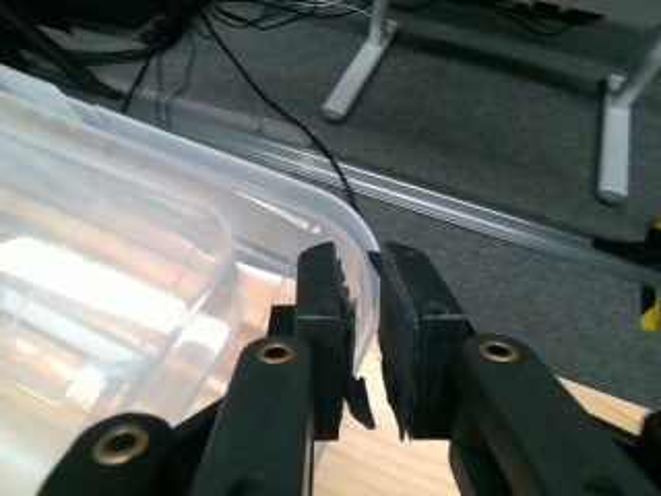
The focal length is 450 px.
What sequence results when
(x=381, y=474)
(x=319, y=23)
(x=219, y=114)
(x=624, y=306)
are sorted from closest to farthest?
(x=381, y=474) < (x=624, y=306) < (x=219, y=114) < (x=319, y=23)

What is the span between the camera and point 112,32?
1.43 meters

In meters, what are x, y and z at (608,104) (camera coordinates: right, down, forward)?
(0.818, -0.424, 1.332)

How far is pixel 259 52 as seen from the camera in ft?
4.67

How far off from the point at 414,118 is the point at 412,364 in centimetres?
130.9

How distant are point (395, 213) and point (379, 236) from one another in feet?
0.27

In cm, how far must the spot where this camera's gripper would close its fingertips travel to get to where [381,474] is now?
16.3

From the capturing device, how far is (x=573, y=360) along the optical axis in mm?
968

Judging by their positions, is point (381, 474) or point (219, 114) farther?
point (219, 114)

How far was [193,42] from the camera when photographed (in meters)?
1.43

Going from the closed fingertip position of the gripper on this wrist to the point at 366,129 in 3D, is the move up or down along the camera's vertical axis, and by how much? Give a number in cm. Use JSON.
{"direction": "up", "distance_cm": 34.6}

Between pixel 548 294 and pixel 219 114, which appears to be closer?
pixel 548 294

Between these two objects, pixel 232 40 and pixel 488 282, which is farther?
pixel 232 40

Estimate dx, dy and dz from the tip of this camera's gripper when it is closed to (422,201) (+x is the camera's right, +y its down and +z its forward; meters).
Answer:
(0.229, -0.128, 1.046)

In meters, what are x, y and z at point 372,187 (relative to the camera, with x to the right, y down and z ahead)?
(0.109, -0.159, 1.172)

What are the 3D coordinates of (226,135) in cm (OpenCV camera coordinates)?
(-29.0, -31.3, 123.8)

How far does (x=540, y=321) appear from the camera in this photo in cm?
101.1

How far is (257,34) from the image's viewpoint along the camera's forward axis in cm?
147.1

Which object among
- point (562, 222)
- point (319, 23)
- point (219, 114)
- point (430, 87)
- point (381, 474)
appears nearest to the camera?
point (381, 474)

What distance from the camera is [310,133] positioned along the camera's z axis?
1255mm

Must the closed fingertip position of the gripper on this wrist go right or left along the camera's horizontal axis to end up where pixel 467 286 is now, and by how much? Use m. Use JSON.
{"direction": "right", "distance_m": 0.311}

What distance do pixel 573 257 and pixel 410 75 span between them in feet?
2.38

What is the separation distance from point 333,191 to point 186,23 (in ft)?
2.71

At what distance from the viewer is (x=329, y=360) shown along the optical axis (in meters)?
0.08

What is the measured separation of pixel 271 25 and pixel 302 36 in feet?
0.39

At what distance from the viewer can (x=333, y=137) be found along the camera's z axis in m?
1.25

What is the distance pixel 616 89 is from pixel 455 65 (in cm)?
47.7
